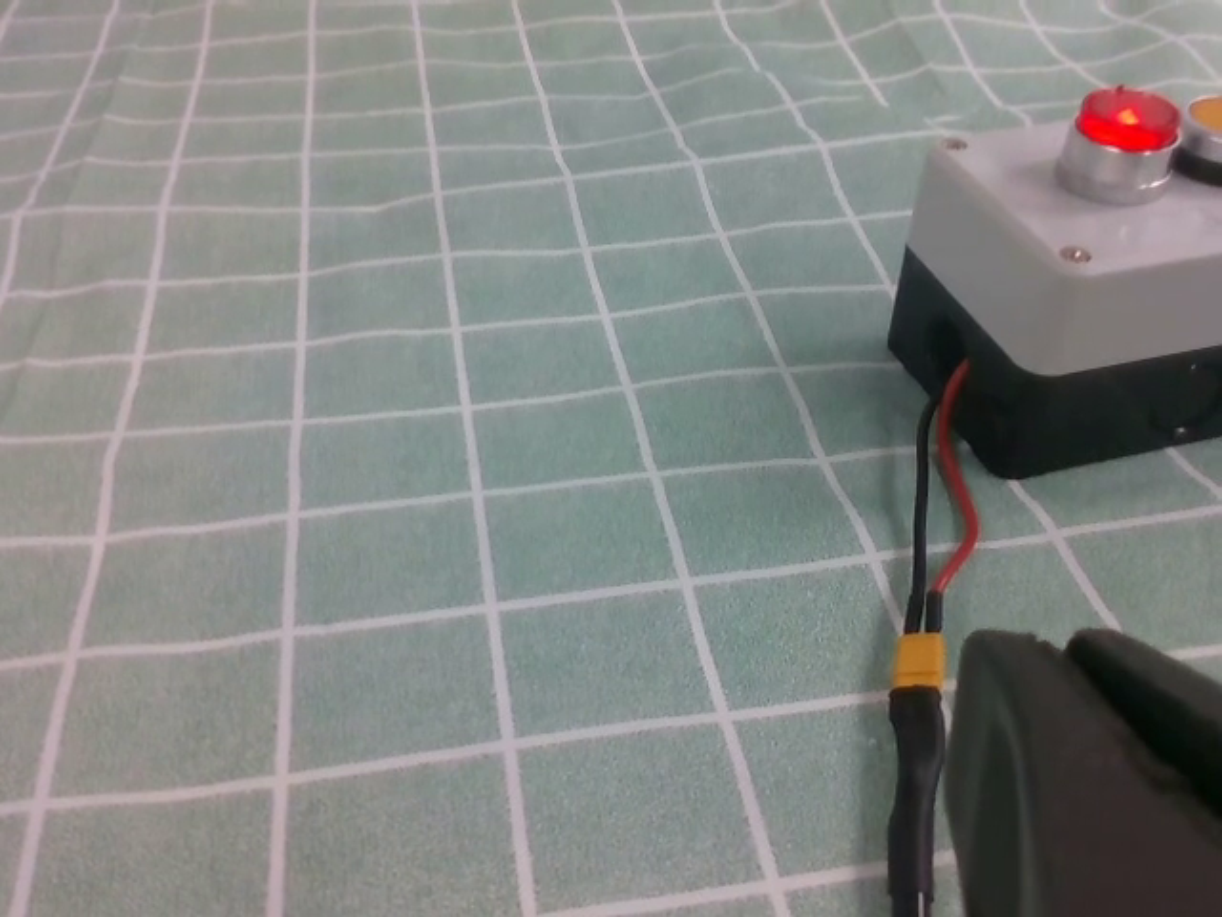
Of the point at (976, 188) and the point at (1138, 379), the point at (976, 188) is higher.
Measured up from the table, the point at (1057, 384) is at 3.1 cm.
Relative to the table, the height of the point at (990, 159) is 6.5 cm.
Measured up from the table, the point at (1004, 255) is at 5.7 cm.
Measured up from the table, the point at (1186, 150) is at 7.1 cm.
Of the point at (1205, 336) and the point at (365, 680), the point at (365, 680) is lower.
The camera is 21.6 cm above the table.
